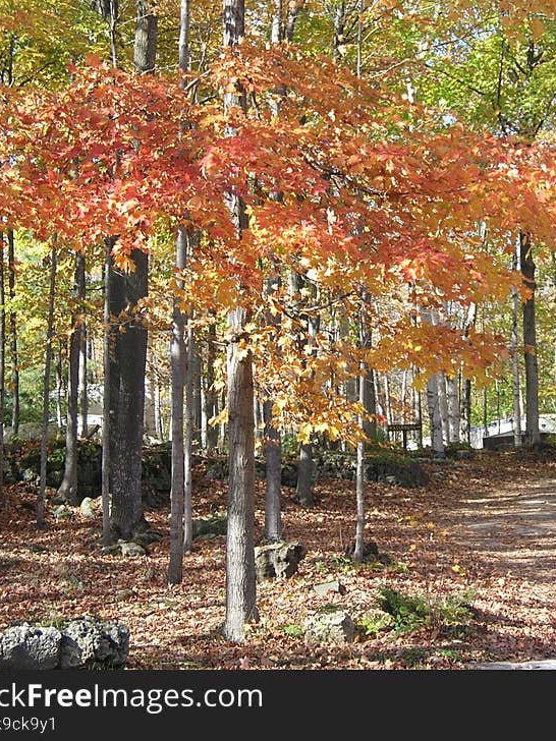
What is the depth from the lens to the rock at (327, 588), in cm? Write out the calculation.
Opposite edges: (313, 589), (345, 587)
Real size across the view ≈ 36.6 cm
Size in the image = √((345 − 313)² + (589 − 587)²) = 32 px
Focal length ≈ 780 px
Distance from the camera = focal length × real size ÷ size in the image = 780 × 36.6 ÷ 32 = 892.1 cm
